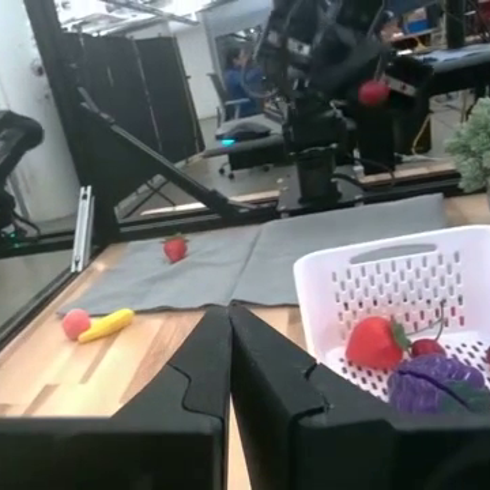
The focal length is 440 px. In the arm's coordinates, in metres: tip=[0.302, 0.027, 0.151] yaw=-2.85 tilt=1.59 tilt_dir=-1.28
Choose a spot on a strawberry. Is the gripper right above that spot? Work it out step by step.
Strawberry: at (374, 339)
Where the gripper would land: below the picture
Error right in the picture ≈ 0.104 m
Error up in the picture ≈ 0.180 m
Picture right, in the arm's axes = (cos(yaw), sin(yaw)) = (cos(-2.85), sin(-2.85)) = (-0.958, -0.287)
Picture up, in the arm's axes = (-sin(yaw), cos(yaw)) = (0.287, -0.958)
Move = error right × picture right + error up × picture up = 0.104 × (-0.958, -0.287) + 0.180 × (0.287, -0.958) = (-0.048, -0.202) m
Goal = tip + move = (0.302, 0.027) + (-0.048, -0.202) = (0.254, -0.175) m
Distance to move = √((-0.048)² + (-0.202)²) = 0.208 m
Lined up (within 0.02 m)? 0.208 ≥ 0.02, so no
